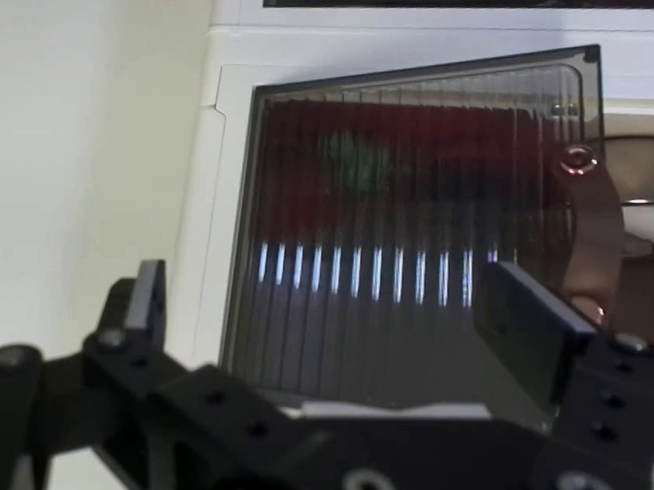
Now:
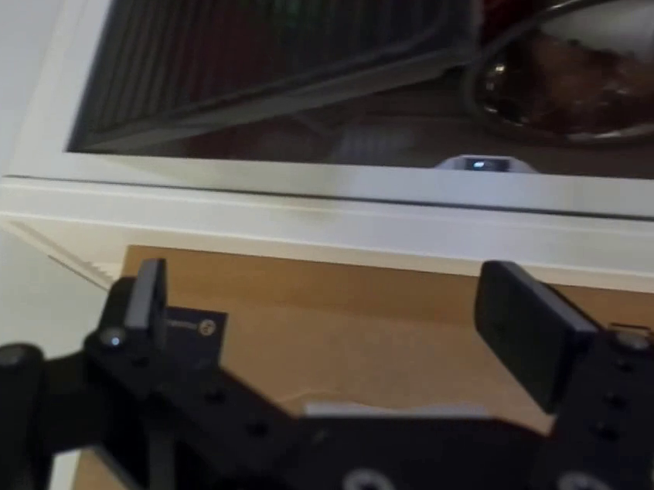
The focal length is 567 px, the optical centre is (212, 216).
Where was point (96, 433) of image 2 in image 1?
on the gripper
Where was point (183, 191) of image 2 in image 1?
hidden
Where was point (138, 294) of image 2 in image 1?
on the gripper
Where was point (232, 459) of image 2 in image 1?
on the gripper
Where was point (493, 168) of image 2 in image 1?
hidden
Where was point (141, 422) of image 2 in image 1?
on the gripper
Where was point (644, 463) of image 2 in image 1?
on the gripper
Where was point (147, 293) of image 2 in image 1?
on the gripper
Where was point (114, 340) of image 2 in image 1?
on the gripper
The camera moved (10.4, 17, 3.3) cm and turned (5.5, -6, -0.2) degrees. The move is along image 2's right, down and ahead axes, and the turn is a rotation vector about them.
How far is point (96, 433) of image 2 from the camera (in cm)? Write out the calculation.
Match in image 1: it moves with the camera, so can't triangulate
Depth ≈ 11.5 cm
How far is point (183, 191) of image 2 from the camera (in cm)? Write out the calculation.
Match in image 1: hidden, so can't triangulate
Depth ≈ 26.5 cm
